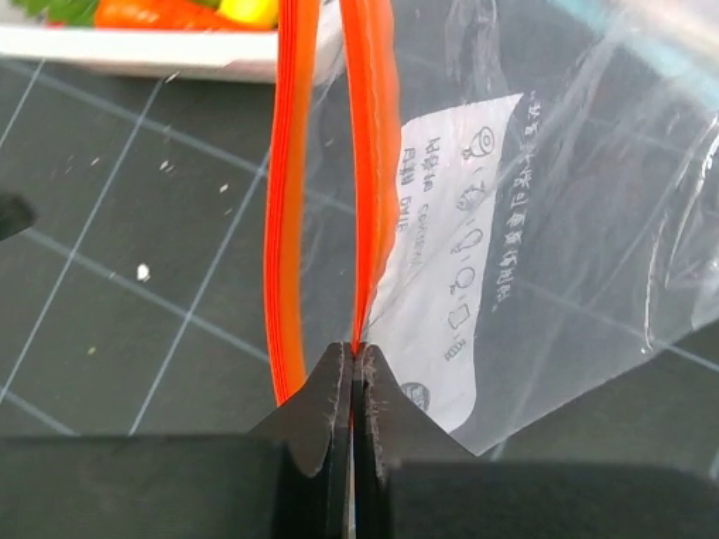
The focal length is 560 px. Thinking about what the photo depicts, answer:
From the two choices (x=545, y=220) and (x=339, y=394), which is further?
(x=545, y=220)

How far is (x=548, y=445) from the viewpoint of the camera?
0.31 m

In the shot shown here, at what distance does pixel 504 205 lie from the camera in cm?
33.7

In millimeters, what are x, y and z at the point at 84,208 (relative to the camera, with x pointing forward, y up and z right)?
(397, 44, -197)

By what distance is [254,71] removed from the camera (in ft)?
1.15

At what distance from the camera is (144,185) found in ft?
1.28

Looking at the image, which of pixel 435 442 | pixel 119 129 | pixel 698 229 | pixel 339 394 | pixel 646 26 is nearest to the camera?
pixel 435 442

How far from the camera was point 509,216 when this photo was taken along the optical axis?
1.102ft

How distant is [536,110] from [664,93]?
73 millimetres

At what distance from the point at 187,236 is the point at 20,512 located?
1.180 feet

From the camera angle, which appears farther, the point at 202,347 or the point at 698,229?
the point at 202,347

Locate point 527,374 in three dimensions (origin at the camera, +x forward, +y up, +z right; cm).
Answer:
(31.5, -6.1, 9.7)

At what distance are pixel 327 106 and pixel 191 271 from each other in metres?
0.14

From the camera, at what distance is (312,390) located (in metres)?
0.10

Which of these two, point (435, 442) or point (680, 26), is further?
point (680, 26)

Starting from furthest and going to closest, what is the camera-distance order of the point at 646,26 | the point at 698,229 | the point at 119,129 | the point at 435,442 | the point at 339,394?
the point at 119,129
the point at 646,26
the point at 698,229
the point at 339,394
the point at 435,442

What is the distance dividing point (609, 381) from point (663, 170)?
4.97 inches

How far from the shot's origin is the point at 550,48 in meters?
0.34

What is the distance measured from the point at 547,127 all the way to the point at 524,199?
4.6cm

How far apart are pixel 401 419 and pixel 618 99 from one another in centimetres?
30.8

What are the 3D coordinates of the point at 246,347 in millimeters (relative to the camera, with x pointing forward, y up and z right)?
(353, -50, -72)

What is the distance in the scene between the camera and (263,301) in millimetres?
352

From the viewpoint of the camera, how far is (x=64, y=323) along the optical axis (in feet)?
1.26
